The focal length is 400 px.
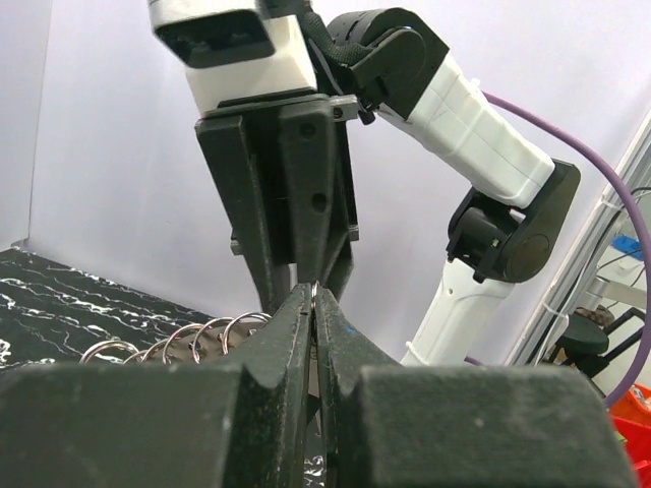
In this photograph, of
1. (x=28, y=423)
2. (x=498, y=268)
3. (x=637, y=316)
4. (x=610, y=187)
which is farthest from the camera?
(x=637, y=316)

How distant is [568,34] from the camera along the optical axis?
61.0cm

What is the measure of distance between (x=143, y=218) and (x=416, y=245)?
1.768ft

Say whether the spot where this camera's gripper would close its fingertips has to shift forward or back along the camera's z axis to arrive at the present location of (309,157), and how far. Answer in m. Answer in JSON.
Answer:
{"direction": "forward", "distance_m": 0.029}

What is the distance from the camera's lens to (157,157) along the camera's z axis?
756 millimetres

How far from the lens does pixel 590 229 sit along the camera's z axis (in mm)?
686

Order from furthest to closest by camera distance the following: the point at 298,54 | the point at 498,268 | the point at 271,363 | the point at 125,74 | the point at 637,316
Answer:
the point at 637,316 > the point at 125,74 > the point at 498,268 > the point at 298,54 > the point at 271,363

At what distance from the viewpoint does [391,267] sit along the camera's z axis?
76.4 centimetres

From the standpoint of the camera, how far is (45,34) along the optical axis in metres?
0.712

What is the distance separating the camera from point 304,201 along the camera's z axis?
184 millimetres

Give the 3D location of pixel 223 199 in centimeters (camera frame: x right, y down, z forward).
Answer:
(-4.5, -2.2, 18.8)

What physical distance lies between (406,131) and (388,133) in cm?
38.0

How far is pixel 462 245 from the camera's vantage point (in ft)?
1.448

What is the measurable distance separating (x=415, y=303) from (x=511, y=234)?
15.86 inches

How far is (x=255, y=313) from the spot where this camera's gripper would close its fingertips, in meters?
0.620

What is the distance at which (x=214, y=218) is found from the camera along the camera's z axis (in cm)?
77.6

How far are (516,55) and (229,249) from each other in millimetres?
604

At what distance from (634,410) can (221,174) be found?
2776 millimetres

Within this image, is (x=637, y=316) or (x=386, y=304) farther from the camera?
(x=637, y=316)

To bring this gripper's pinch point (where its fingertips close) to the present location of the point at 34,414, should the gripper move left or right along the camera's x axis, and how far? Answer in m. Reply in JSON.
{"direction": "left", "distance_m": 0.021}

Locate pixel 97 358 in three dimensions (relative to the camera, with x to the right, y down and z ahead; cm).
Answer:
(-33.3, 16.7, 59.4)

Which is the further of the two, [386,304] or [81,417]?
[386,304]

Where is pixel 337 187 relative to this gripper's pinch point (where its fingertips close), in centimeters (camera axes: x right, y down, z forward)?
(1.2, -4.9, 5.8)

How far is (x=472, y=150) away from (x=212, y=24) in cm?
25.8

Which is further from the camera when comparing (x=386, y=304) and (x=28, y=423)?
(x=386, y=304)

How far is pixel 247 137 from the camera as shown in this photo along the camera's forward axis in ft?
0.594

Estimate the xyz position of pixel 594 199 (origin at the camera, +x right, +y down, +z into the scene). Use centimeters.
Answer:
(47.9, -8.2, 68.2)
